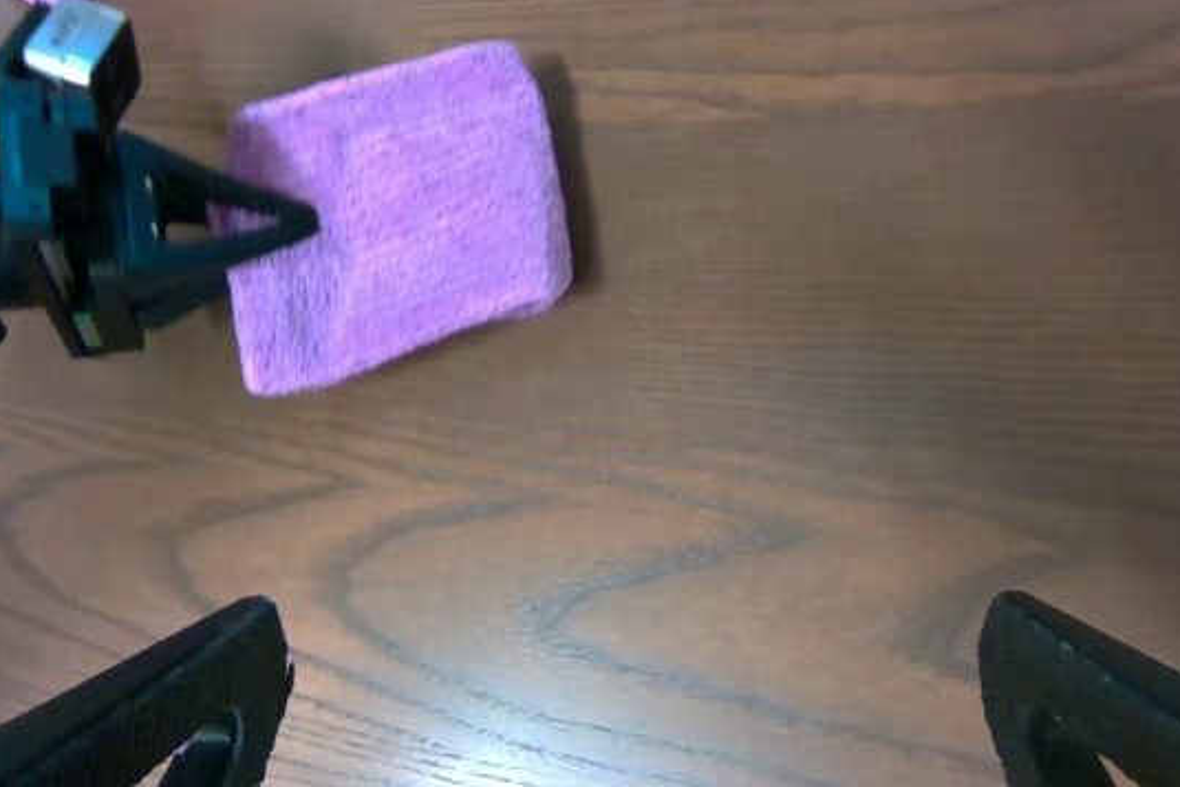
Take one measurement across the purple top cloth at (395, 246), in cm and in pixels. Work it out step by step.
True span ≈ 12.7 cm
Endpoints: (351, 75), (420, 344)
Apparent span = √((420 − 351)² + (344 − 75)²) = 278 px
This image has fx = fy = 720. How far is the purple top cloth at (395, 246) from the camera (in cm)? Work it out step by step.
Depth = focal length × true span ÷ apparent span = 720 × 12.7 ÷ 278 = 32.9 cm
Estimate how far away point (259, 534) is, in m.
0.319
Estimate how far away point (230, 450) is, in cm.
33.6
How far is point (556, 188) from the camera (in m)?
0.314
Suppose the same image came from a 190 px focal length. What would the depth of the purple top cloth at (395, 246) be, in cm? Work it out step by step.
Depth = focal length × true span ÷ apparent span = 190 × 12.7 ÷ 278 = 8.7 cm
